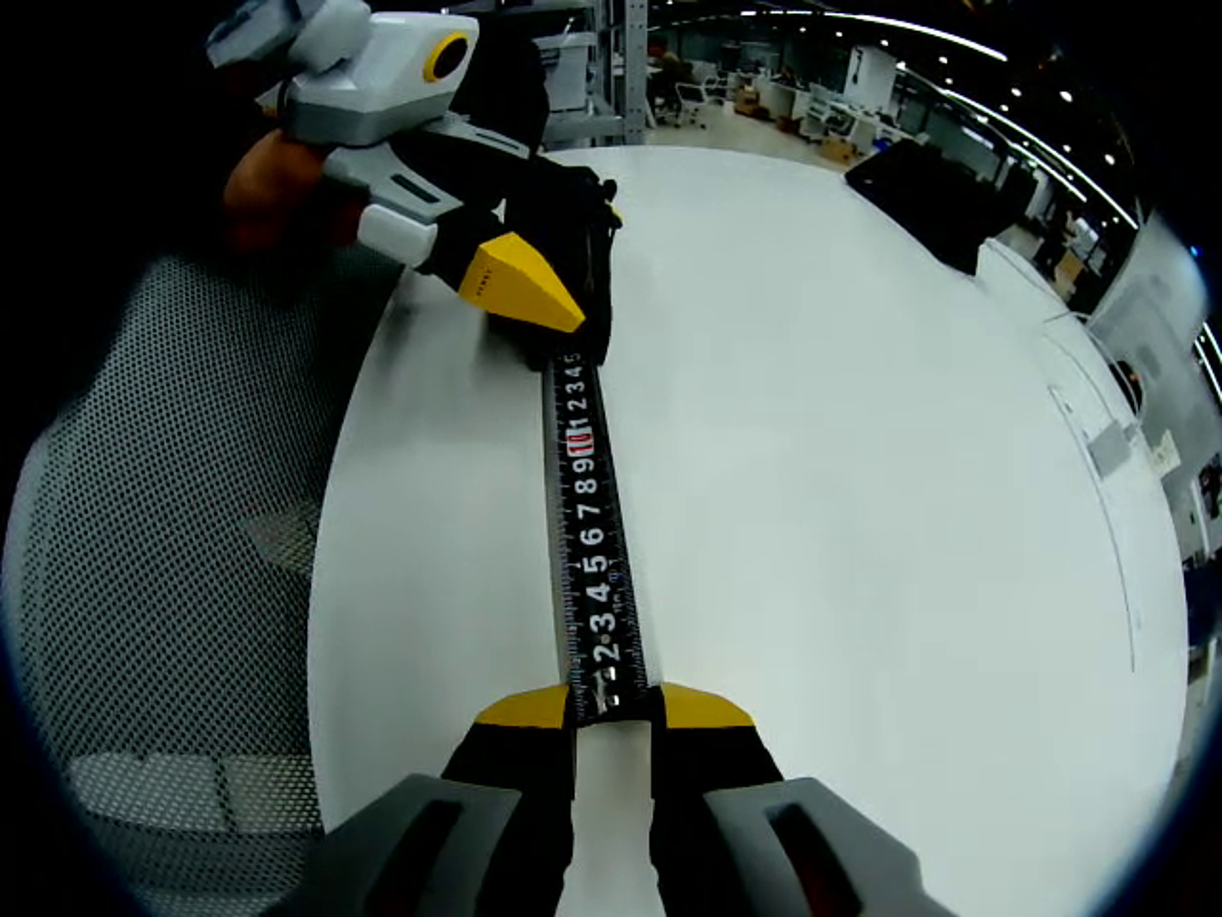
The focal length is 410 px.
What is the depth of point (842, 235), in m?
0.28
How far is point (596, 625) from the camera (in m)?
0.11
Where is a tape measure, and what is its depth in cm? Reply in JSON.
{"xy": [592, 574], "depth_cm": 12.1}
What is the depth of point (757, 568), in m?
0.15
